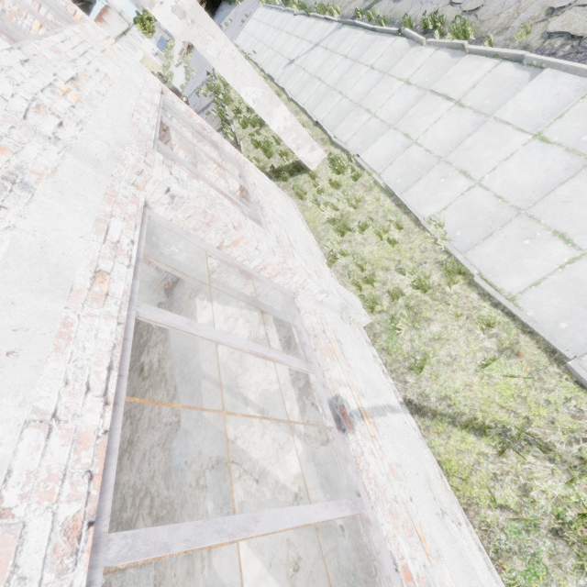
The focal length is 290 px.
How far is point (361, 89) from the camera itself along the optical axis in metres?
8.54

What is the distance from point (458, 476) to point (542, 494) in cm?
82

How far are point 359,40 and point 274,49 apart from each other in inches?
318

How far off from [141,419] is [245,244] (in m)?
6.09

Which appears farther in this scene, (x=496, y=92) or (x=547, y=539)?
(x=496, y=92)

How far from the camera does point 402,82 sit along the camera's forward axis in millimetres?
7445

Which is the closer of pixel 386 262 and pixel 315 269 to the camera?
pixel 315 269

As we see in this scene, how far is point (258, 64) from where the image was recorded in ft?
52.6

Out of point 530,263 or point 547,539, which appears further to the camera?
point 530,263

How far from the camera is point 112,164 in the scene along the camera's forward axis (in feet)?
8.26

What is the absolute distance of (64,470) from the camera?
1.10m

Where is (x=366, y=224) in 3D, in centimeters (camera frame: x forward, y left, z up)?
(621, -154, 147)

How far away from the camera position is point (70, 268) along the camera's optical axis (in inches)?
65.4

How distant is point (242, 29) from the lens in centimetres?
2308

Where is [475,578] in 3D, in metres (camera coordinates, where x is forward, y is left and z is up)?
(2.76, -1.71, -2.68)

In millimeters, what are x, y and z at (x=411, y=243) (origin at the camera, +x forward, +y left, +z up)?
(5445, -2187, 927)

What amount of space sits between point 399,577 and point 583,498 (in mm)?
2286

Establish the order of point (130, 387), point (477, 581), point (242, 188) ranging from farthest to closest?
point (130, 387), point (242, 188), point (477, 581)

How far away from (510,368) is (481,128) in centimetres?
436

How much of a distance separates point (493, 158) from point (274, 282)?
4.39 m

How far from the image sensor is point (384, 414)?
11.9 feet

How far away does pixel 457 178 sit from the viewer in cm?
533

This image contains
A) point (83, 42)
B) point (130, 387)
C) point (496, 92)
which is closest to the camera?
point (83, 42)
